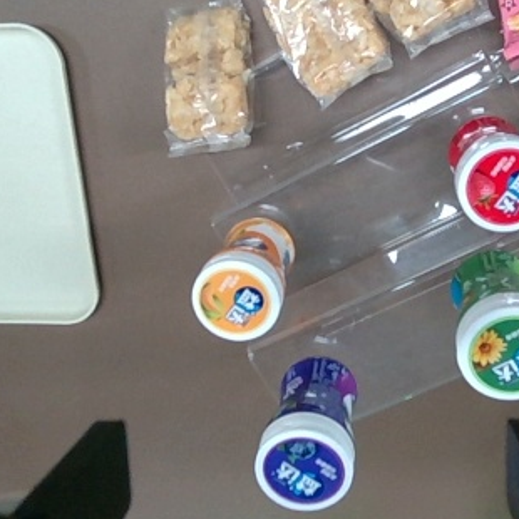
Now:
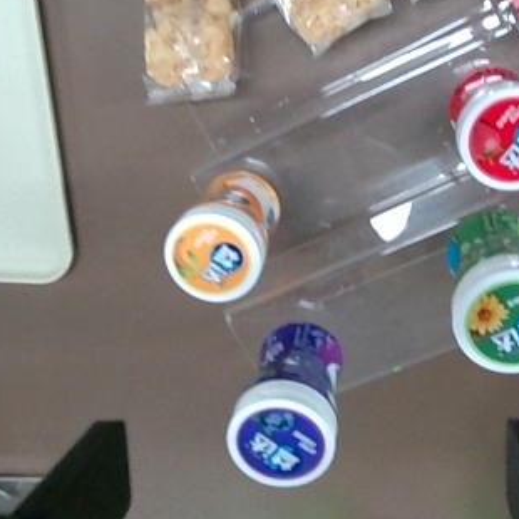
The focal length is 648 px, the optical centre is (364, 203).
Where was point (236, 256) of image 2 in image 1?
[257, 299]
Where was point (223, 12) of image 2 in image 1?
[237, 70]
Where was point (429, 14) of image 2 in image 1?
[427, 66]
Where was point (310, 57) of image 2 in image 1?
[318, 109]
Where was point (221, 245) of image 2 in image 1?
[244, 289]
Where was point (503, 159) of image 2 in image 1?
[497, 204]
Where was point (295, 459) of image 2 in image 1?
[317, 485]
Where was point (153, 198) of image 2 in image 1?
[173, 241]
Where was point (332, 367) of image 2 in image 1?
[348, 398]
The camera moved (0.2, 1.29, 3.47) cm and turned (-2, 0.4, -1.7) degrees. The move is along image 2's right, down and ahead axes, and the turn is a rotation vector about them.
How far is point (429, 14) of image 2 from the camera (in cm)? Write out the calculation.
In image 1: (427, 66)
Lens distortion: small
Without the rotation = (427, 66) rotated by (2, -0.4, 1.7) degrees = (427, 44)
Shift in y = 44 - 14 = 30 px
Pixels from centre = 44 - 203 = -159 px
Depth = (focal length × move down - pixels from centre × move ahead) / shift = (648 × 1.29 - (-159) × 3.47) / 30 = (835.92 - (-551.73)) / 30 = 1387.65 / 30 = 46.3 cm
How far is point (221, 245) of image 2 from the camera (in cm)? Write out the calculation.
In image 1: (244, 289)
Lens distortion: small
Without the rotation = (244, 289) rotated by (2, -0.4, 1.7) degrees = (238, 263)
Shift in y = 263 - 245 = 18 px
Pixels from centre = 263 - 203 = 60 px
Depth = (focal length × move down - pixels from centre × move ahead) / shift = (648 × 1.29 - 60 × 3.47) / 18 = (835.92 - 208.2) / 18 = 627.72 / 18 = 34.9 cm
